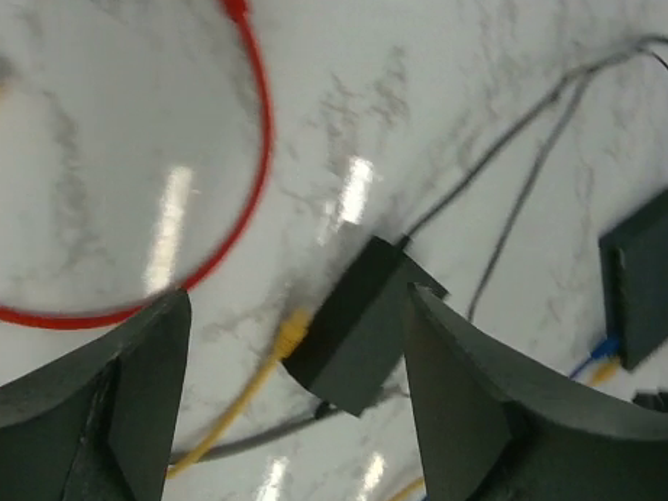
Q: How far into the scene is the surface at x=526, y=296, counting from the camera in millimetres? Tell me briefly.
A: Somewhere near 495 millimeters.
Q: How far into the scene is the surface at x=557, y=96, counting from the camera in millimetres? Tell me briefly.
A: Somewhere near 433 millimeters.
Q: How far into the scene is the surface at x=445, y=381, counting from the camera in millimetres? Tell me briefly.
A: Somewhere near 107 millimeters.
